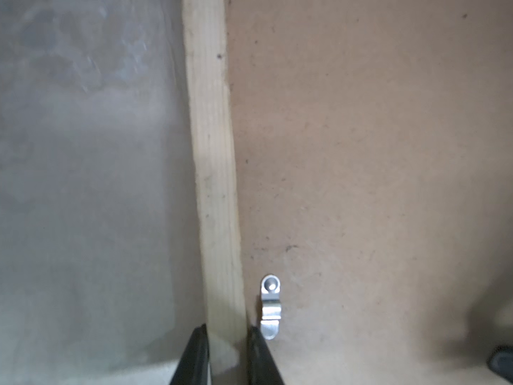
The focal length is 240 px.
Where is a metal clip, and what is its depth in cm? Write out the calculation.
Position in the image: (271, 307)
Edges: (270, 339), (271, 274)
Span in pixels = √((271 - 270)² + (339 - 274)²) = 65 px
Real span ≈ 2.8 cm
Depth = focal length · real span / span in pixels = 240 · 2.8 / 65 = 10.3 cm
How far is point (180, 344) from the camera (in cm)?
10.3
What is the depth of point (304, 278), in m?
0.105
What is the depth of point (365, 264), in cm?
10.6
